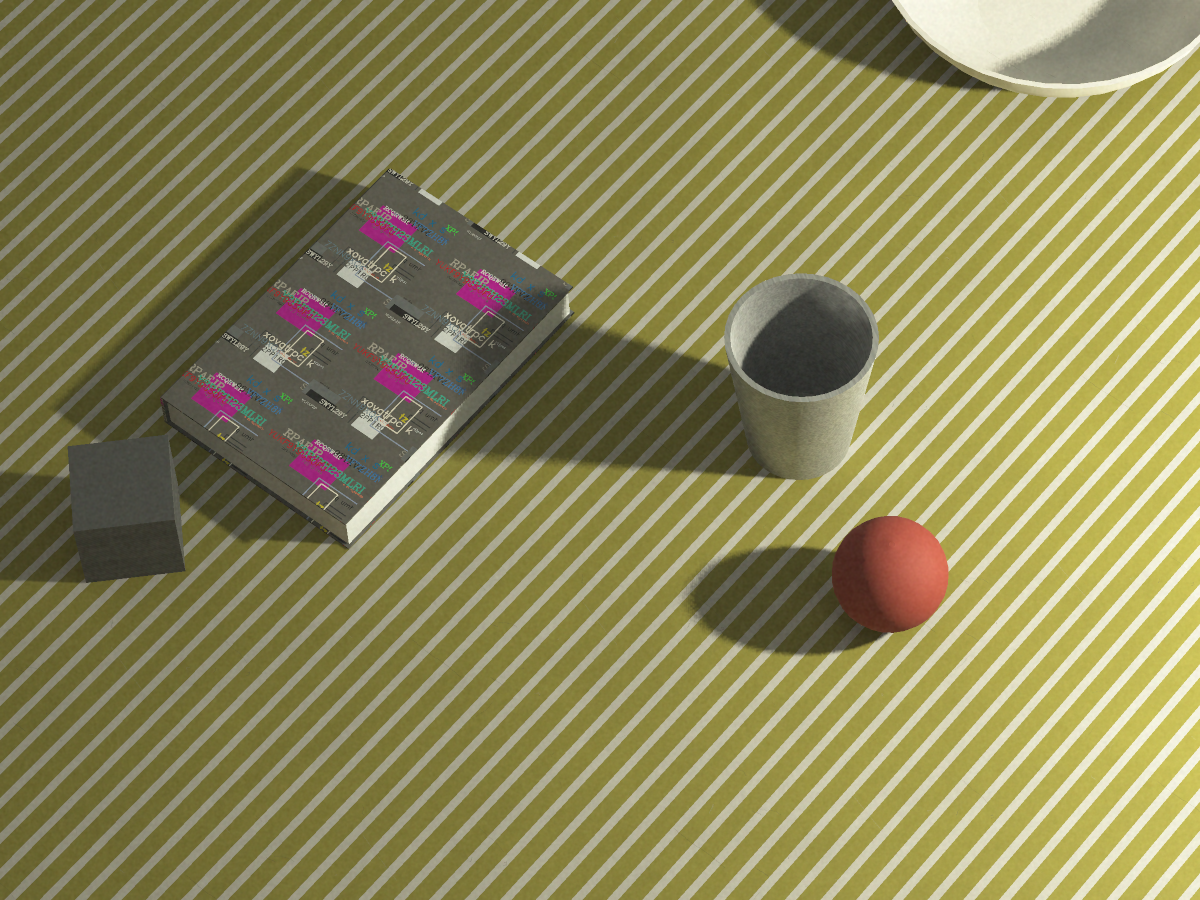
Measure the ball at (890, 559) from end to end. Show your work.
Physical size ≈ 5.6 cm
Edges: (890, 516), (890, 632)
Size in the image = 632 − 516 = 116 px
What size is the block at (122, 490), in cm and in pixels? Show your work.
Physical size ≈ 6.8 cm
Edges: (117, 440), (133, 576)
Size in the image = √((133 − 117)² + (576 − 440)²) = 137 px
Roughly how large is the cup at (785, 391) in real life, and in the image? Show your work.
Physical size ≈ 10.4 cm
Edges: (763, 467), (819, 275)
Size in the image = √((819 − 763)² + (467 − 275)²) = 200 px
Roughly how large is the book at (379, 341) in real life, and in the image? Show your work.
Physical size ≈ 18.0 cm
Edges: (248, 479), (485, 231)
Size in the image = √((485 − 248)² + (479 − 231)²) = 343 px
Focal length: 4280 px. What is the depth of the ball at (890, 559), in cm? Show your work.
Distance = focal length × physical size ÷ size in the image = 4280 × 5.6 ÷ 116 = 206.6 cm
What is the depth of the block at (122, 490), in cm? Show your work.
Distance = focal length × physical size ÷ size in the image = 4280 × 6.8 ÷ 137 = 212.4 cm
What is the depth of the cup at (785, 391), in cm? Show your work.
Distance = focal length × physical size ÷ size in the image = 4280 × 10.4 ÷ 200 = 222.6 cm
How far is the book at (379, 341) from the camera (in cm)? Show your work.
Distance = focal length × physical size ÷ size in the image = 4280 × 18.0 ÷ 343 = 224.6 cm
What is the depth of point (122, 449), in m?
2.103
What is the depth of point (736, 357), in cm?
210.1
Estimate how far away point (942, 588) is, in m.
2.066
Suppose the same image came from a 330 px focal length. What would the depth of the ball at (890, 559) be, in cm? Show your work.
Distance = focal length × physical size ÷ size in the image = 330 × 5.6 ÷ 116 = 15.9 cm
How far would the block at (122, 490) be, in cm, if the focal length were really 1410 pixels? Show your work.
Distance = focal length × physical size ÷ size in the image = 1410 × 6.8 ÷ 137 = 70.0 cm
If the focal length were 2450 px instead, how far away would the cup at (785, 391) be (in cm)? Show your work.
Distance = focal length × physical size ÷ size in the image = 2450 × 10.4 ÷ 200 = 127.4 cm
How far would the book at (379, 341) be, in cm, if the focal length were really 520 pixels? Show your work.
Distance = focal length × physical size ÷ size in the image = 520 × 18.0 ÷ 343 = 27.3 cm
